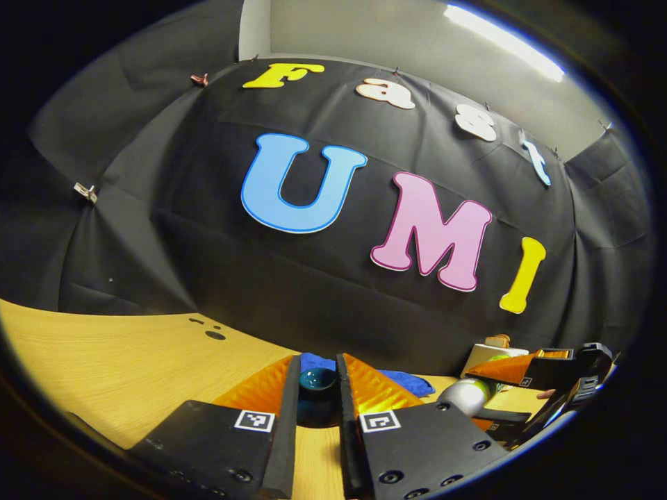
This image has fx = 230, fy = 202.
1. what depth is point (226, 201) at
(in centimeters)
59.2 cm.
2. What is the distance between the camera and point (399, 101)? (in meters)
0.718 m from the camera.
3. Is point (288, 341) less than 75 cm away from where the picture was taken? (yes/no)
yes
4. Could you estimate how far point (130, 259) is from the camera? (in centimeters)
The depth is 47.6 cm.
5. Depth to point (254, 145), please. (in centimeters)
It's roughly 62.9 cm from the lens.
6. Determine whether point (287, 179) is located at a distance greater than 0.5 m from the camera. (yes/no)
yes
